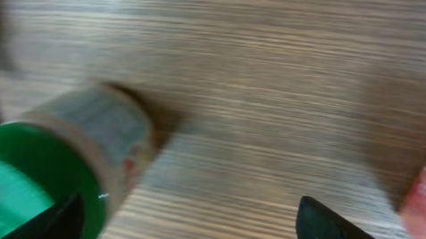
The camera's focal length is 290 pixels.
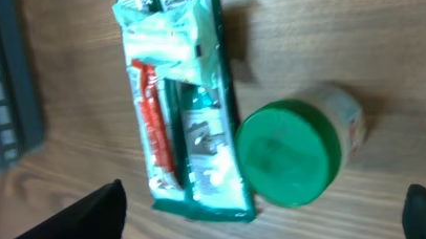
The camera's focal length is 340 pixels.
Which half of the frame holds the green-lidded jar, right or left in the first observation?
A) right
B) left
B
